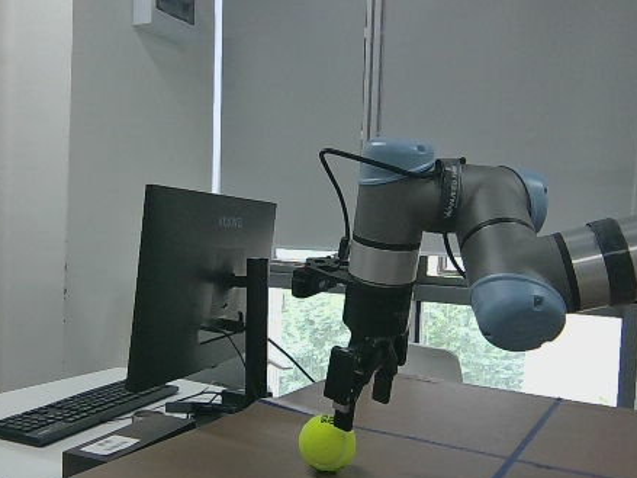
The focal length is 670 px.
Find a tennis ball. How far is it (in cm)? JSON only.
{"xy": [325, 446], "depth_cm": 78.5}
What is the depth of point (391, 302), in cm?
72.2
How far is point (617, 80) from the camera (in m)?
2.277
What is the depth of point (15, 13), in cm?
238.1
